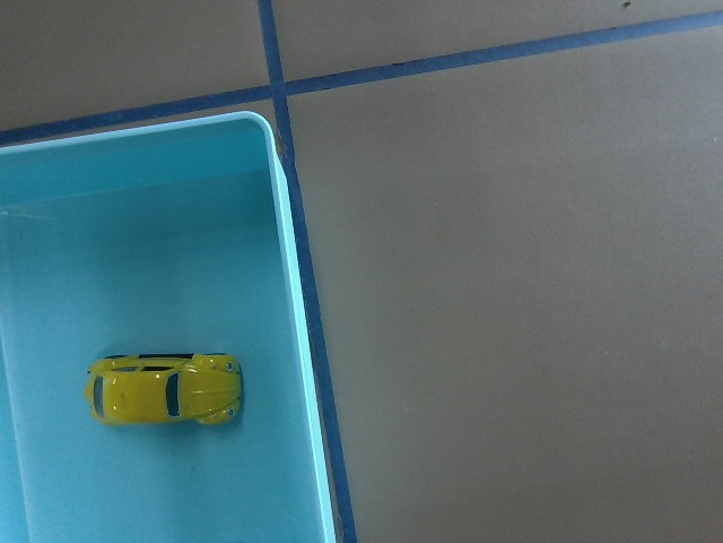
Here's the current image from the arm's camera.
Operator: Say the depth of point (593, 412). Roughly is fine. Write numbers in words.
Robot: thirty-eight centimetres
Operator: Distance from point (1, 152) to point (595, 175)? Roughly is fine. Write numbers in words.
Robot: thirty-eight centimetres
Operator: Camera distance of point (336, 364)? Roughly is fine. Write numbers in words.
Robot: thirty-nine centimetres
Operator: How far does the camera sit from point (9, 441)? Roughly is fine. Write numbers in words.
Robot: thirty-eight centimetres
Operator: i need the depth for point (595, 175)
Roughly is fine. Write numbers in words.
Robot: thirty-eight centimetres
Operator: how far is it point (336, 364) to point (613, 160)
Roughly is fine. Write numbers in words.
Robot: twenty-five centimetres
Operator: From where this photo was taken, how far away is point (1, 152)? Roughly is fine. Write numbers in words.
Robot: twenty-eight centimetres
